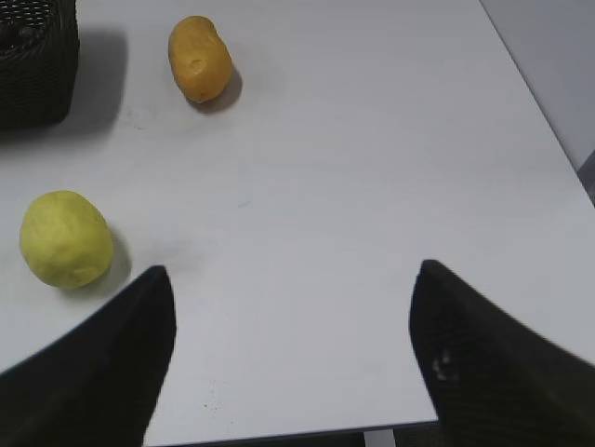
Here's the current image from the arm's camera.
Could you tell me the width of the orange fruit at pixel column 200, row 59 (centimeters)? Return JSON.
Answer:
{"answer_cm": 5.4}
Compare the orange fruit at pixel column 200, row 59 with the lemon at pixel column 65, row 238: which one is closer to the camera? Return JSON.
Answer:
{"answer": "lemon"}
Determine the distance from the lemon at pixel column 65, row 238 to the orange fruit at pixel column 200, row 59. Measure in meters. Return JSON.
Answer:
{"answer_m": 0.195}
